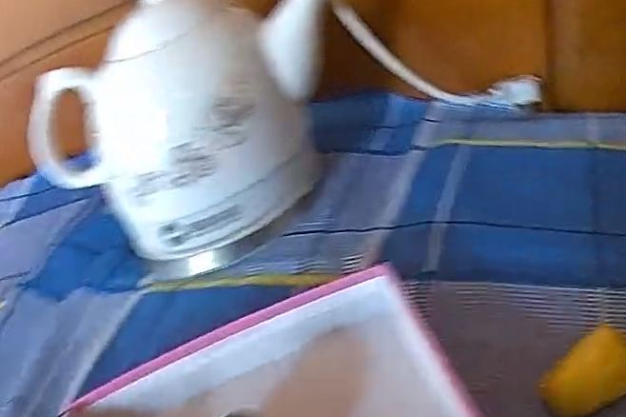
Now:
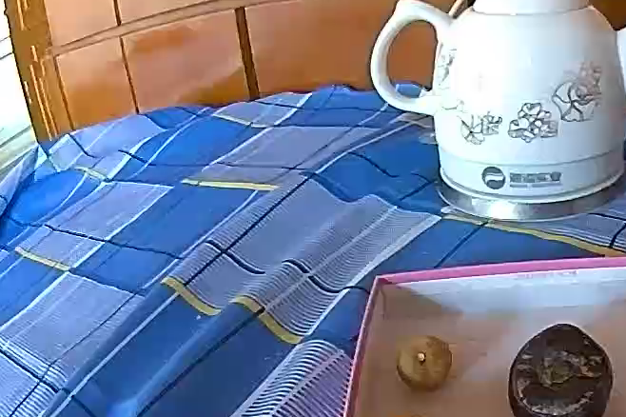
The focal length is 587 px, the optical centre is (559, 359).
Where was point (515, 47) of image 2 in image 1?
[156, 86]
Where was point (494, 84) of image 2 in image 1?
[144, 136]
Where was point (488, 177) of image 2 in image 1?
[168, 236]
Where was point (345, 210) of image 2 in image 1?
[55, 319]
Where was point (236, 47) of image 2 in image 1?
out of view
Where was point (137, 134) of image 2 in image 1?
out of view
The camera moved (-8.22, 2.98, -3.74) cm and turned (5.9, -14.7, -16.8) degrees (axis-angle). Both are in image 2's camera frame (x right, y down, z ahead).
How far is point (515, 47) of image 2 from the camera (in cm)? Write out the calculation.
Same point in image 1: (156, 86)
Lens distortion: too large to triangulate
Depth by eye ≈ 34.8 cm
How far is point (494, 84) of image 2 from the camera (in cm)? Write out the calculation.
Same point in image 1: (144, 136)
Lens distortion: too large to triangulate
Depth by eye ≈ 35.8 cm
